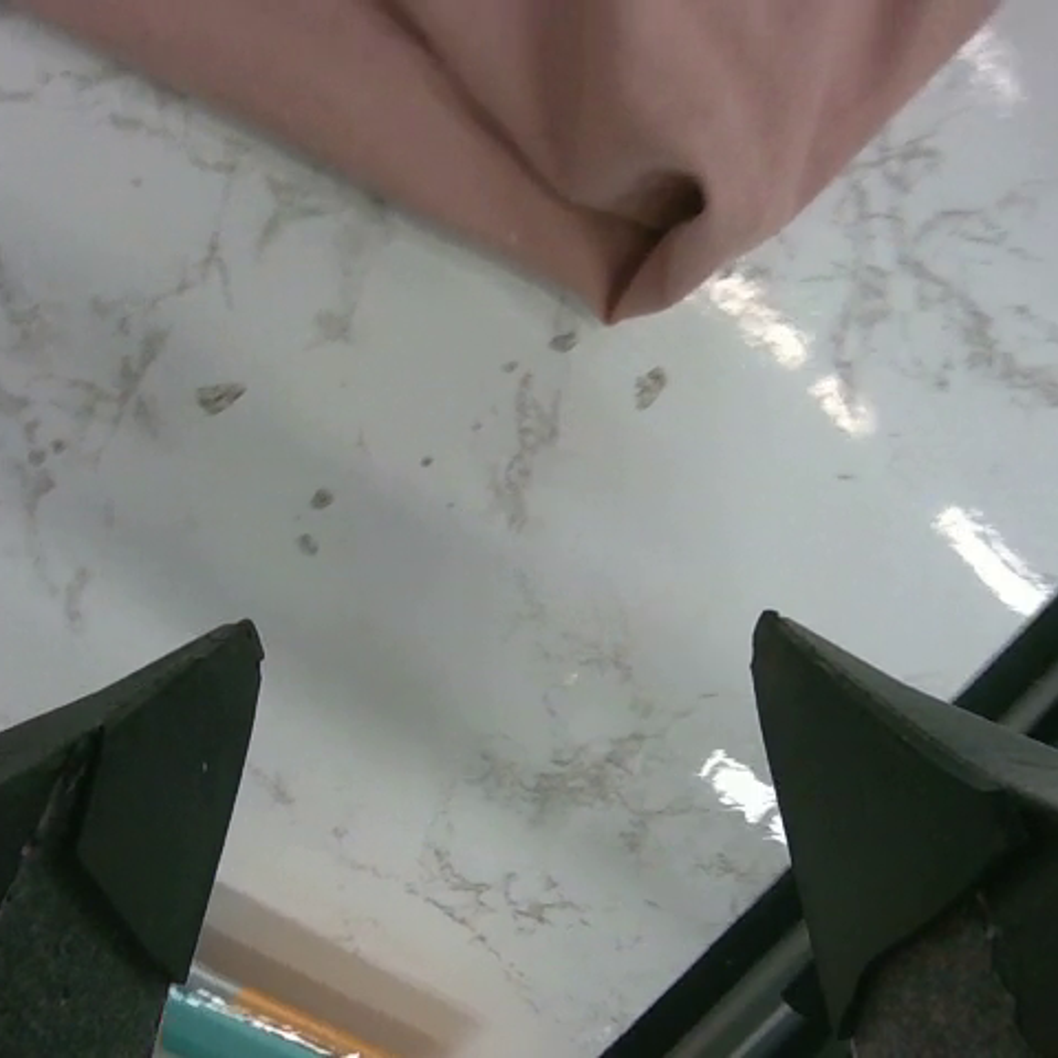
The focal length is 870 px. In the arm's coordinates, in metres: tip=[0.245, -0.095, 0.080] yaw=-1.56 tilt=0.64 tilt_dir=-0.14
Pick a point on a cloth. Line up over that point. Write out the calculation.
Cloth: at (618, 144)
Going straight down, the gripper lands at: (473, 533)
Offset right in the picture: about 0.028 m
Offset up in the picture: about 0.087 m
Picture right, in the arm's axes = (cos(yaw), sin(yaw)) = (cos(-1.56), sin(-1.56)) = (0.011, -1.000)
Picture up, in the arm's axes = (-sin(yaw), cos(yaw)) = (1.000, 0.011)
Move = offset right * picture right + offset up * picture up = 0.028 * (0.011, -1.000) + 0.087 * (1.000, 0.011) = (0.087, -0.027) m
Target = tip + move = (0.245, -0.095) + (0.087, -0.027) = (0.332, -0.122) m
Length of the move = sqrt(0.087^2 + (-0.027)^2) = 0.091 m
Lined up before the move (within 0.02 m)? 0.091 >= 0.02, so no
